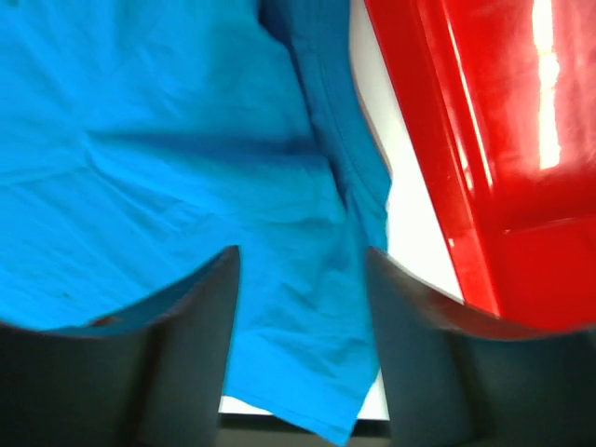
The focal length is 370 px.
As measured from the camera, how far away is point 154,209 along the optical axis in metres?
0.310

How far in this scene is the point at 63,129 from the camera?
11.65 inches

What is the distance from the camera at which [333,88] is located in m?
0.214

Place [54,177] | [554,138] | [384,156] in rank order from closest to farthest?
[554,138] → [384,156] → [54,177]

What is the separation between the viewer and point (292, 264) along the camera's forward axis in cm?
27.8

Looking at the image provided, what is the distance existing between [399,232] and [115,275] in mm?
286

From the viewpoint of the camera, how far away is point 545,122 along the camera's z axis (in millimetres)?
178

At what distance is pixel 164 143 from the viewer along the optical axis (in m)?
0.270

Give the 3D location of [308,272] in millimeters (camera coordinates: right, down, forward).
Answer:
(4, 40, 278)

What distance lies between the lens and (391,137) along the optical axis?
227 mm

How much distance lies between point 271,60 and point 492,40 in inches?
4.63

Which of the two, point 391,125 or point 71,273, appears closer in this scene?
point 391,125

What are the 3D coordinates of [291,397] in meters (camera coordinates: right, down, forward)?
(-0.012, 0.185, 0.379)

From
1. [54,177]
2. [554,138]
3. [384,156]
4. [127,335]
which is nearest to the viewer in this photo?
[127,335]

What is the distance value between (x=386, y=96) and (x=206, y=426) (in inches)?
7.47

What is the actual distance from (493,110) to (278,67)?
120mm

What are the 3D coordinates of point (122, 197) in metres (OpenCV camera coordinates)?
(-0.156, -0.019, 0.315)

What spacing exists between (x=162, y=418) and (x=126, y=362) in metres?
0.023

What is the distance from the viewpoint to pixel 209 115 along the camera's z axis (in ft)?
0.819

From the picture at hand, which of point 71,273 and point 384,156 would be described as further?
point 71,273

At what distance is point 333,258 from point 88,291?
0.291 metres

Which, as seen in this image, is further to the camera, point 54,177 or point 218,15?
point 54,177

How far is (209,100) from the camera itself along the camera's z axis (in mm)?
243
